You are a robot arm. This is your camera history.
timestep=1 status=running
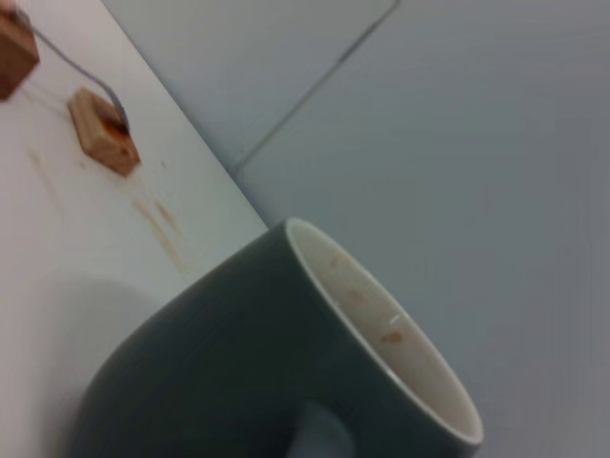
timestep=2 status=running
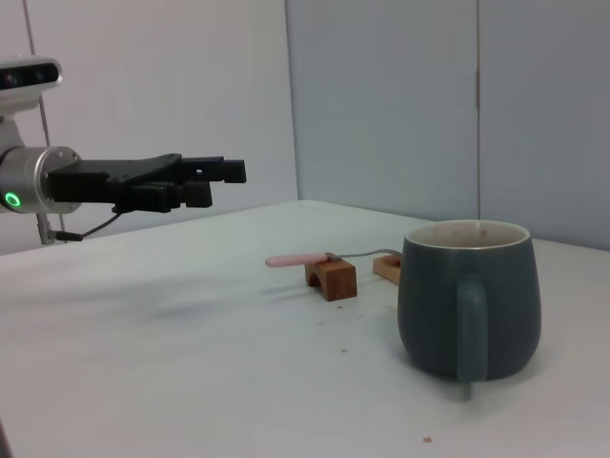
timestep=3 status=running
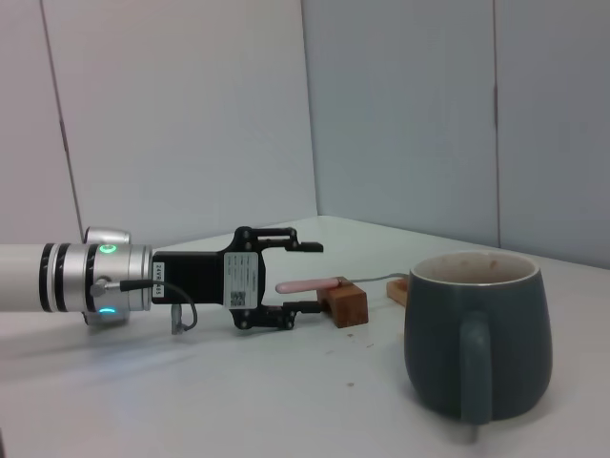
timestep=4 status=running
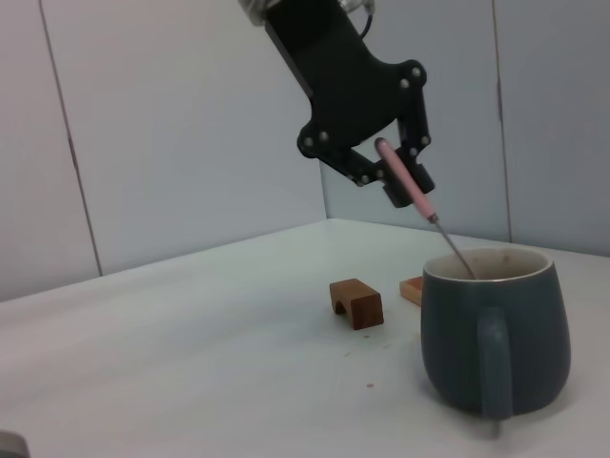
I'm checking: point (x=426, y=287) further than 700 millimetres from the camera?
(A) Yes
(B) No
B
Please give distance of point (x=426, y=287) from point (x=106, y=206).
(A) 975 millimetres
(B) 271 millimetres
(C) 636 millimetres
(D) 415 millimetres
C
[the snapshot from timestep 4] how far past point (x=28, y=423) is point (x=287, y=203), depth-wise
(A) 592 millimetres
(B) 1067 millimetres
A
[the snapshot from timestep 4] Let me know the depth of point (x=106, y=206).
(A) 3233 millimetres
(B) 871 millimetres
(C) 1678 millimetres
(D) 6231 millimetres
B
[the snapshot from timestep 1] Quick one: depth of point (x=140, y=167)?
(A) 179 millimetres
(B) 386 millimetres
B
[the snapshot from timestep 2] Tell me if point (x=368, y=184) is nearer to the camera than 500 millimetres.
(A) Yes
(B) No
B
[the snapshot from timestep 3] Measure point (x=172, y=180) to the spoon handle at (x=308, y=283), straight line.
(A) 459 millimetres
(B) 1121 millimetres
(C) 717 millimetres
A
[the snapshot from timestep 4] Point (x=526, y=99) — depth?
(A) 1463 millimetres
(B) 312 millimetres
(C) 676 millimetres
C
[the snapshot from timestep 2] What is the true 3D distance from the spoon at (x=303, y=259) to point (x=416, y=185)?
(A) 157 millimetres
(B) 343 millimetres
B
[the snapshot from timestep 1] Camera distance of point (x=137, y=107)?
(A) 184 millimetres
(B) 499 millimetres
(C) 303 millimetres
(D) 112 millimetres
B
